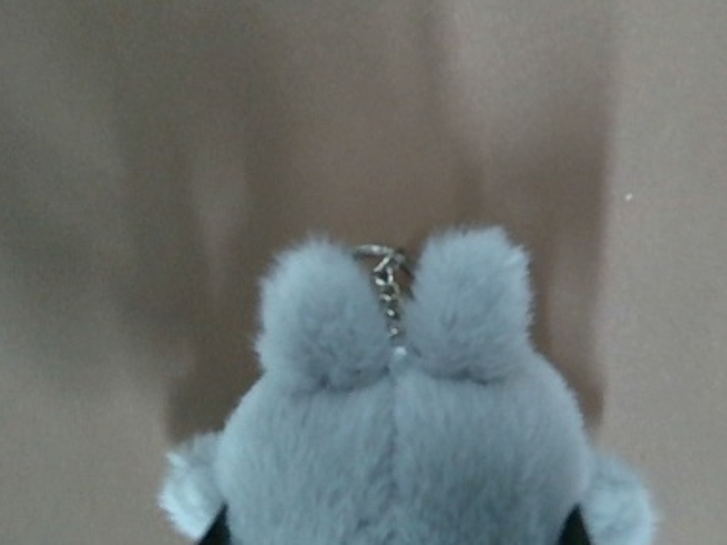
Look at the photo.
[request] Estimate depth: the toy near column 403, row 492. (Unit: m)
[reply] About 0.121 m
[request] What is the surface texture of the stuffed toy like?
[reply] It is soft and fuzzy, like short fur.
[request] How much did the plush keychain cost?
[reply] The photo can't show what the plush keychain cost.
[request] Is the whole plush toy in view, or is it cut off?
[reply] It is cut off by the bottom edge of the photo.
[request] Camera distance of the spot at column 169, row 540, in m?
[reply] About 0.184 m
